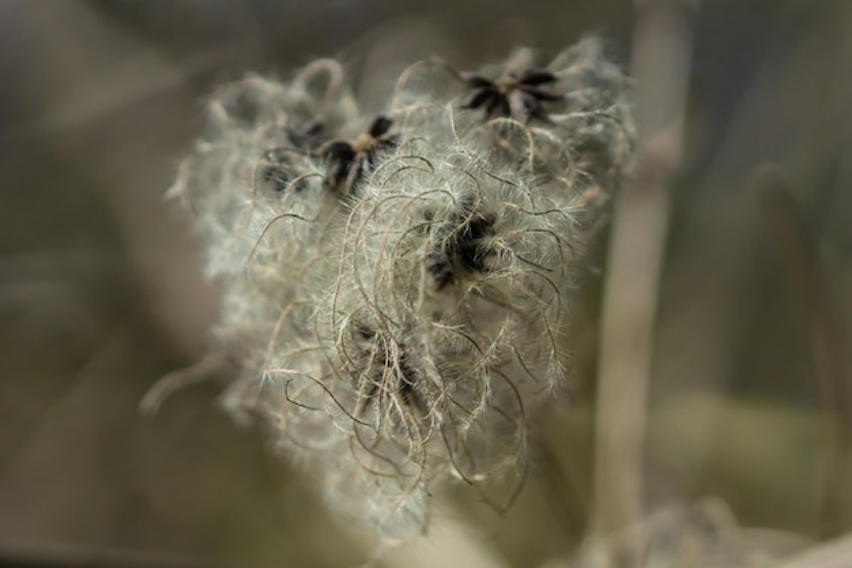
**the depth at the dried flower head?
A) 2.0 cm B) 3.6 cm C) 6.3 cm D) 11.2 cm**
D

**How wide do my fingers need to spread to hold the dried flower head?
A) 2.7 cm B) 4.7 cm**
B

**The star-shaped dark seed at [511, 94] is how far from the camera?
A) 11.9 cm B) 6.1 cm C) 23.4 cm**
A

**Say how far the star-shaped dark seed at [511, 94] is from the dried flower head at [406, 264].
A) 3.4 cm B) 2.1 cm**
B

